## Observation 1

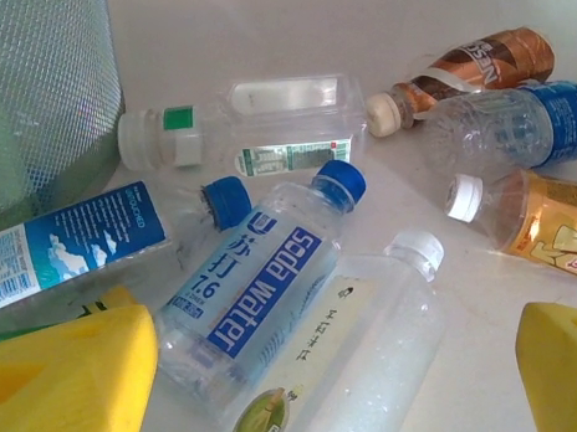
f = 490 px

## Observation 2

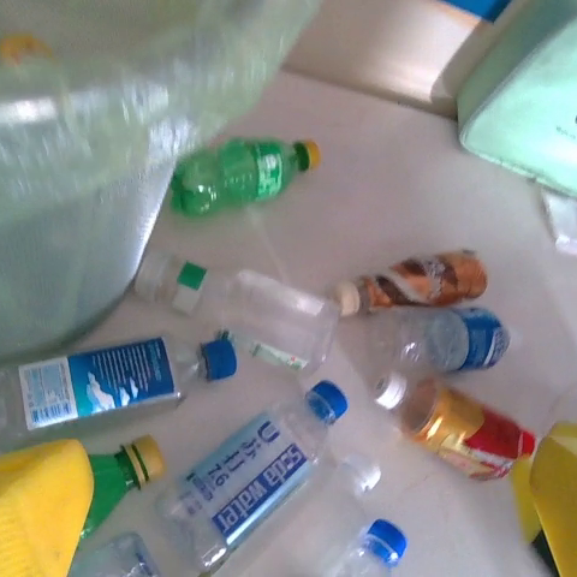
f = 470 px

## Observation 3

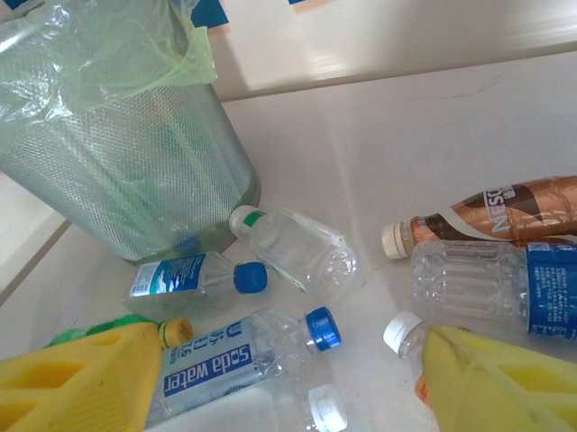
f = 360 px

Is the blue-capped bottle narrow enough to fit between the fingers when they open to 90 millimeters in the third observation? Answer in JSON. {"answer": true}
